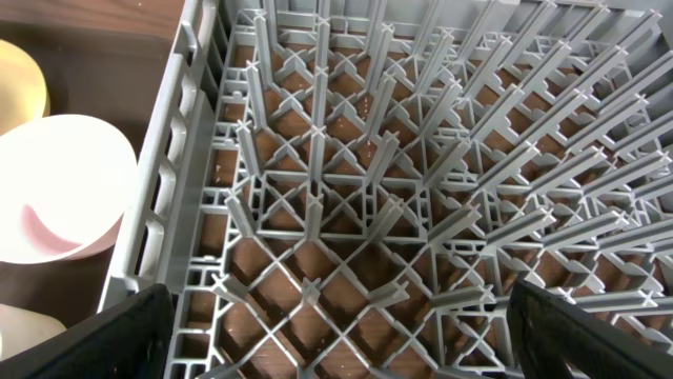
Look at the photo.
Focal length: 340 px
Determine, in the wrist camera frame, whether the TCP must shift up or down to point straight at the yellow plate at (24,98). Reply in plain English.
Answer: Up, as the camera sees it.
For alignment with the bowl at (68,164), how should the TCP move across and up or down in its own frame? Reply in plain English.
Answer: The gripper should go 22.7 cm left and 3.1 cm down.
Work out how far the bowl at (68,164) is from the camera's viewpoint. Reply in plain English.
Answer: Somewhere near 28.9 cm.
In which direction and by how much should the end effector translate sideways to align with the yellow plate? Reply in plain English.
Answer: Roughly 30.0 cm left.
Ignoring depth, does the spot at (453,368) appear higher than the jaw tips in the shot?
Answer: No.
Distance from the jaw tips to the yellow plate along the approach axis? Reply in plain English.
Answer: About 25.9 cm, forward only.
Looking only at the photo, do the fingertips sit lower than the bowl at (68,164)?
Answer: Yes.
